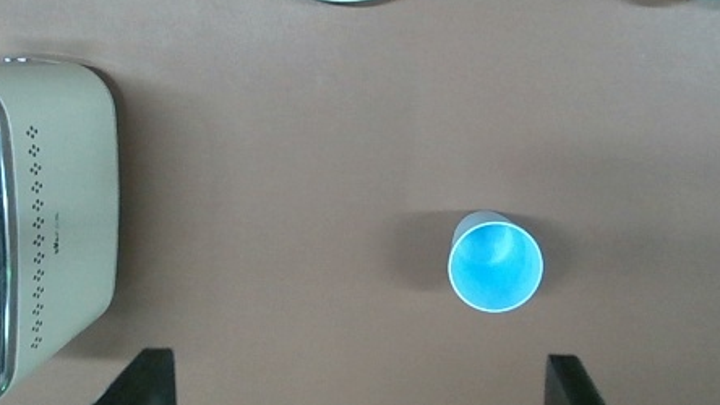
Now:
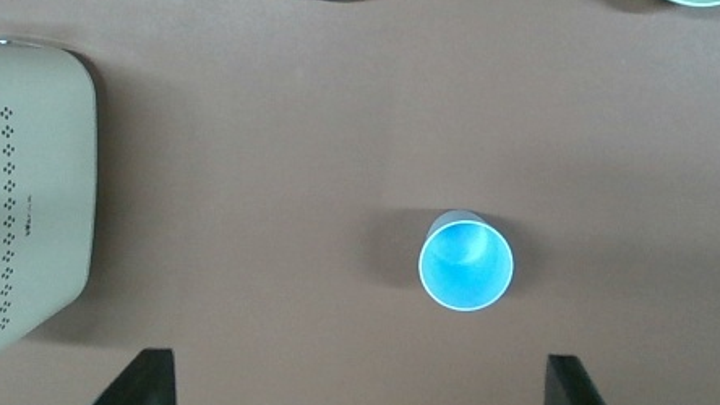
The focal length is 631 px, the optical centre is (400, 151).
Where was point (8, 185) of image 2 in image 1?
[37, 204]
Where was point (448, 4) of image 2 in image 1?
[465, 4]
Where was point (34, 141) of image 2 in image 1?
[59, 159]
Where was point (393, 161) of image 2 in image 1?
[415, 164]
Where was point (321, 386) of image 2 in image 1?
[351, 392]
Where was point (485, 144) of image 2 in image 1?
[507, 144]
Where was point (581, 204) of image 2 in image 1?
[605, 201]
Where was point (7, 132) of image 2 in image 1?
[33, 150]
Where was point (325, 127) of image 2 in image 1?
[346, 132]
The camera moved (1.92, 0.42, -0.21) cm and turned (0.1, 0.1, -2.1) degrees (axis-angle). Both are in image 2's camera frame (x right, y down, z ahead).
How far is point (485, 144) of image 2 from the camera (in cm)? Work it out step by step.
Same point in image 1: (507, 144)
Lens distortion: small
Without the rotation = (507, 144) rotated by (-0.1, -0.1, 2.1) degrees = (506, 149)
Parallax in x = 506 - 485 = 21 px
Pixels from centre = 506 - 400 = 106 px
Depth = (focal length * move right - pixels from centre * move ahead) / parallax = (631 * 1.92 - 106 * (-0.21)) / 21 = (1211.52 - (-22.26)) / 21 = 1233.78 / 21 = 58.8 cm
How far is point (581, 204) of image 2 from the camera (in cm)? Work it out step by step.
Same point in image 1: (605, 201)
Lens distortion: small
Without the rotation = (605, 201) rotated by (-0.1, -0.1, 2.1) degrees = (602, 210)
Parallax in x = 602 - 581 = 21 px
Pixels from centre = 602 - 400 = 202 px
Depth = (focal length * move right - pixels from centre * move ahead) / parallax = (631 * 1.92 - 202 * (-0.21)) / 21 = (1211.52 - (-42.42)) / 21 = 1253.94 / 21 = 59.7 cm
